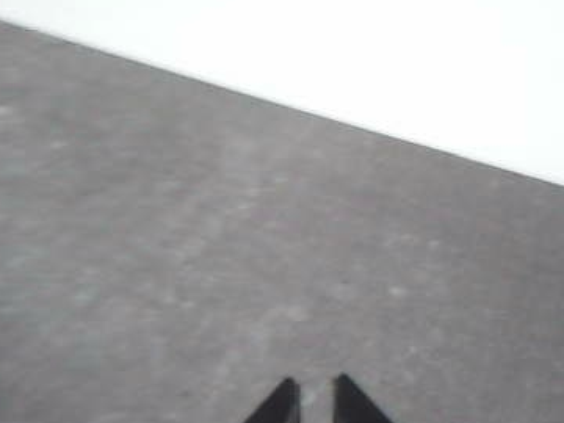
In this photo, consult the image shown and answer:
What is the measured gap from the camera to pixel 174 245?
542mm

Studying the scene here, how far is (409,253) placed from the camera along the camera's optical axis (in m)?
0.59

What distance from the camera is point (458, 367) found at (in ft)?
1.55

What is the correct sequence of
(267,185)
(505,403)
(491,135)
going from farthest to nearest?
(491,135) > (267,185) > (505,403)

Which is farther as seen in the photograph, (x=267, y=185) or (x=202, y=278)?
(x=267, y=185)

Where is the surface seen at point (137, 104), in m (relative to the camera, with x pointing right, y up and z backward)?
(-0.149, 0.111, -0.741)

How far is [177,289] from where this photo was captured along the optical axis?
498 mm

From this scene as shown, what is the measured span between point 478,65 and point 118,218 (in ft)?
1.30

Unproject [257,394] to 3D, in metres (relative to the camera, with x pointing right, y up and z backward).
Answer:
(-0.015, -0.110, -0.424)

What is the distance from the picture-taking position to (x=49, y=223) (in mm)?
541

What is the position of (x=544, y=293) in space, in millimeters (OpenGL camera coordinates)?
(213, -67, -565)

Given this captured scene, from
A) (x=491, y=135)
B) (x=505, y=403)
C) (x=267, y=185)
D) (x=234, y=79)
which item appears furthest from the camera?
(x=234, y=79)

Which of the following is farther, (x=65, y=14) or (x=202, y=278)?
(x=65, y=14)

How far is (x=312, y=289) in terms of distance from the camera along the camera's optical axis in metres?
0.52

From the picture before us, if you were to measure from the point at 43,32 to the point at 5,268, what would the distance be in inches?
18.25

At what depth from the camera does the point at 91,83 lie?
2.510ft

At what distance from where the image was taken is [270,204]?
615 mm

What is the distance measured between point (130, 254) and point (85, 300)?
0.198 feet

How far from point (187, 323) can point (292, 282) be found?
0.09 metres

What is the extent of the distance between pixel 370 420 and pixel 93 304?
0.39m

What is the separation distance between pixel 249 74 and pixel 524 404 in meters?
0.49

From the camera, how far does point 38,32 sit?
2.831 feet
